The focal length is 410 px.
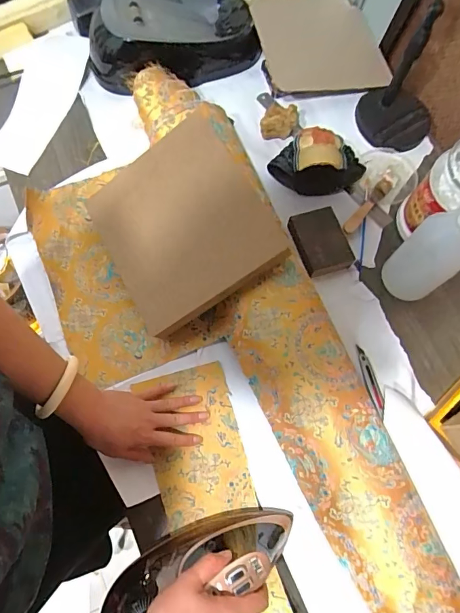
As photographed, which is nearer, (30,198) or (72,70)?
(30,198)

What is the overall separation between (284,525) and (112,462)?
0.23 meters

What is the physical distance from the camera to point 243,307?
0.58m

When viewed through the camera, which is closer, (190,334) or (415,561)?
(415,561)

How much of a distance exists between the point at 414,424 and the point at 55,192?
25.57 inches

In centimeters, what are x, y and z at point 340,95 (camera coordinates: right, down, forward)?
(18.4, -36.2, 78.8)

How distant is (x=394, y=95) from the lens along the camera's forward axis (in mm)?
787

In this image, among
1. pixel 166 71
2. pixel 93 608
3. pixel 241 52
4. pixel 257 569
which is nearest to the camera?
pixel 257 569

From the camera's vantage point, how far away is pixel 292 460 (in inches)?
21.30

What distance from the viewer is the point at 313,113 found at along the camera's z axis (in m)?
0.79

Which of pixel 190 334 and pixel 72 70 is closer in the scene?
pixel 190 334

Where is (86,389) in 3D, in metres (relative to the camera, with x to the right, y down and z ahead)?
(-0.174, 0.101, 0.471)

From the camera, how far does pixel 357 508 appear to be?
0.48 meters

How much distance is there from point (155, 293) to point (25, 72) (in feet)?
1.58

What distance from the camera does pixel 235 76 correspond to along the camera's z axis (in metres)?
0.78

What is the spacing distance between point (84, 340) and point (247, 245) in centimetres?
28.1

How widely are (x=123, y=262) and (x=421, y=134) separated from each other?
1.848 ft

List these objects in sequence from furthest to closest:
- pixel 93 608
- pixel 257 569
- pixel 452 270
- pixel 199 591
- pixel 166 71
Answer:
pixel 93 608 > pixel 166 71 > pixel 452 270 > pixel 257 569 > pixel 199 591

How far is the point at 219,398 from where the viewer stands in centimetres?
59.0

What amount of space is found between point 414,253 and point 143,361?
0.41 m

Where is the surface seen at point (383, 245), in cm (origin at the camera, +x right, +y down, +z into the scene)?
(24.1, -9.3, 71.0)

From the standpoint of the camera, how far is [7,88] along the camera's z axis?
715 mm

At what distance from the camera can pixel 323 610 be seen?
51.2 cm
